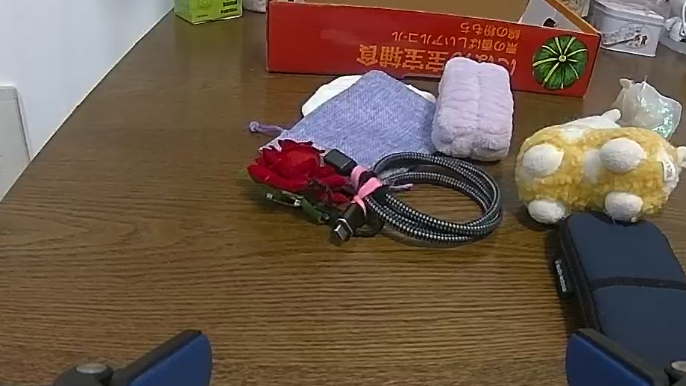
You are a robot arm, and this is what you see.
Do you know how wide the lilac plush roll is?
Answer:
Probably around 5 centimeters.
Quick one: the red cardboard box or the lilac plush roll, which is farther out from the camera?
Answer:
The red cardboard box, I'd say.
